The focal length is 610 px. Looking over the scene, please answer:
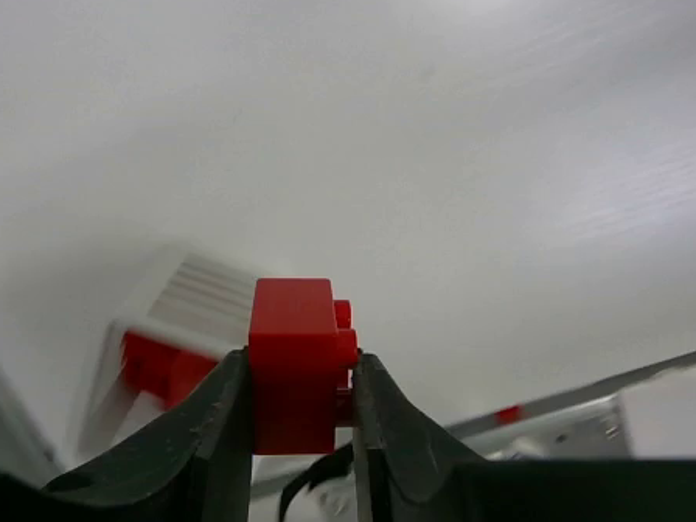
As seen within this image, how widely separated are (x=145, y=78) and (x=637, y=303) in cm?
30.4

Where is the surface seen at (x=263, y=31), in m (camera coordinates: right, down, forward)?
(-0.043, -0.115, 0.308)

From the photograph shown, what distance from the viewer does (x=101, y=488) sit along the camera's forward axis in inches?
2.58

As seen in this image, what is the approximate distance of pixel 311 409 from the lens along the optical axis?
0.139m

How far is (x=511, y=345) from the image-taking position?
0.370m

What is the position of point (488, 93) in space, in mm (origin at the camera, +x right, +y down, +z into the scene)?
(72, -86, 320)

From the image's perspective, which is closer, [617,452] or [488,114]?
[488,114]

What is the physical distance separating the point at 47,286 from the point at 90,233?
45 millimetres

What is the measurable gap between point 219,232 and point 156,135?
0.062 m

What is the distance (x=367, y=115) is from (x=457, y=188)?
6.3cm

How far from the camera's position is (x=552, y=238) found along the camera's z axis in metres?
0.347

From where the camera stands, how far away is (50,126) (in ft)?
1.058

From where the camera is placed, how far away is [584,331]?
0.367 meters

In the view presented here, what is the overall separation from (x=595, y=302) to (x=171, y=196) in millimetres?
252

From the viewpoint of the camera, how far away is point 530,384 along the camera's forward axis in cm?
38.0

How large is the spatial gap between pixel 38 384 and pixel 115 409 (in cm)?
11.2

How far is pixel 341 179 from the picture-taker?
335mm

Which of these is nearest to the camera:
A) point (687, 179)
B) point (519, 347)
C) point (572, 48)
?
point (572, 48)

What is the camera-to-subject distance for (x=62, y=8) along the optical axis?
30.3 cm

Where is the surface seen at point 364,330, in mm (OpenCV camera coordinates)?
(10, 42, 366)

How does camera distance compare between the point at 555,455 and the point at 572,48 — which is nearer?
the point at 572,48

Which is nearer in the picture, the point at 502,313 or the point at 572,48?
the point at 572,48

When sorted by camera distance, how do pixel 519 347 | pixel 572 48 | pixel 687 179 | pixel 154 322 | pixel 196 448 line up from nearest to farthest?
1. pixel 196 448
2. pixel 154 322
3. pixel 572 48
4. pixel 687 179
5. pixel 519 347
